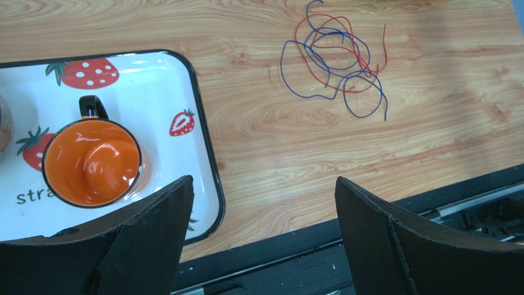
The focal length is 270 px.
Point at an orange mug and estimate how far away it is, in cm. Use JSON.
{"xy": [92, 161], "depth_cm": 32.6}
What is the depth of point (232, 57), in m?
0.413
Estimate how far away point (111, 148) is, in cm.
33.1
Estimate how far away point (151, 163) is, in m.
0.353
